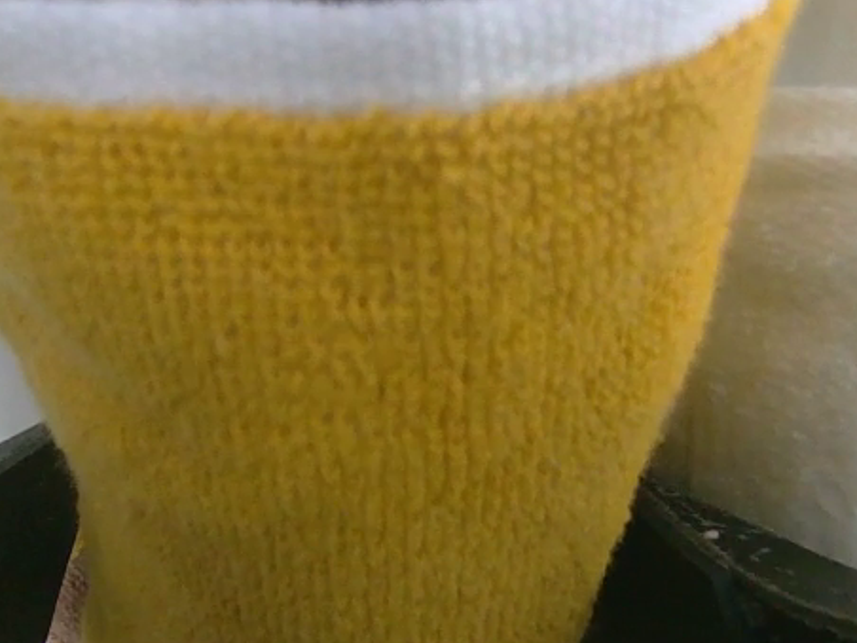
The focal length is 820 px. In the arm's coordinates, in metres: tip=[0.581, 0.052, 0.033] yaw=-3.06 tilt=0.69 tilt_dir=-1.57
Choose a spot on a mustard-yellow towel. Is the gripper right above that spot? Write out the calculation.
Mustard-yellow towel: pixel (334, 484)
Spot straight below the gripper: (313, 434)
Offset right in the picture ≈ 0.000 m
Offset up in the picture ≈ 0.018 m (measured in the arm's xy plane; from this camera angle, the point appears below the landing spot)
Picture right, in the arm's axes = (cos(yaw), sin(yaw)) = (cos(-3.06), sin(-3.06)) = (-0.997, -0.082)
Picture up, in the arm's axes = (-sin(yaw), cos(yaw)) = (0.082, -0.997)
Move = offset right · picture right + offset up · picture up = 0.000 · (-0.997, -0.082) + 0.018 · (0.082, -0.997) = (0.001, -0.018) m
New position = tip + move = (0.581, 0.052) + (0.001, -0.018) = (0.582, 0.034) m
Length of the move = √(0.001² + (-0.018)²) = 0.018 m
Lined up (within 0.02 m)? 0.018 < 0.02, so yes
